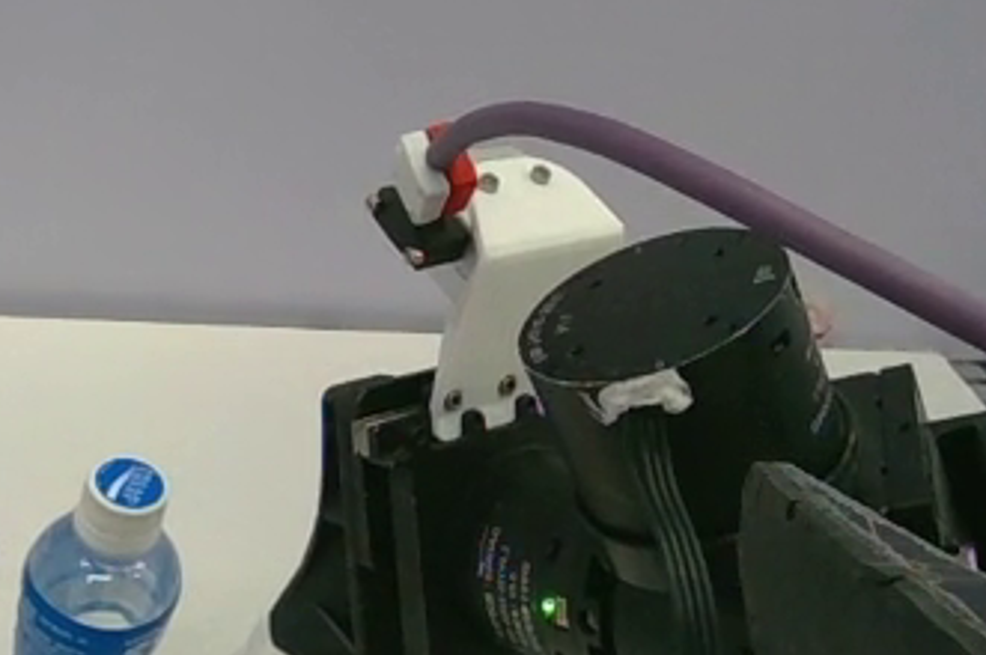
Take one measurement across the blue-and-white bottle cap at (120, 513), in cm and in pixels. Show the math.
True span ≈ 3.4 cm
Endpoints: (120, 457), (120, 555)
Span in the image = 555 − 457 = 98 px
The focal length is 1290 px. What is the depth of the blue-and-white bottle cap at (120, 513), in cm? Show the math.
Distance from the camera = focal length × true span ÷ span in the image = 1290 × 3.4 ÷ 98 = 44.8 cm
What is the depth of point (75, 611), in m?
0.461
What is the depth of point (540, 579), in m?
0.313
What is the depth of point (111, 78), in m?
0.759
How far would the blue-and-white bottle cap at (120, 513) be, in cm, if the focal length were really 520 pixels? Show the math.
Distance from the camera = focal length × true span ÷ span in the image = 520 × 3.4 ÷ 98 = 18.0 cm
